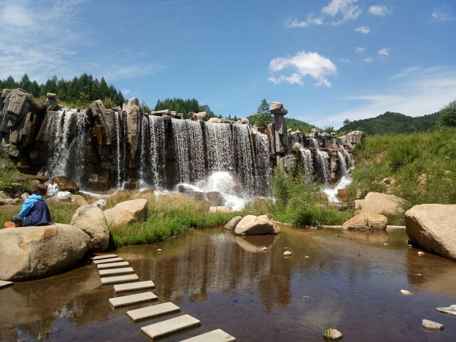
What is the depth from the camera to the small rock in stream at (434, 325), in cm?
351.8
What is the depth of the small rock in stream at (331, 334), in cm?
327.7
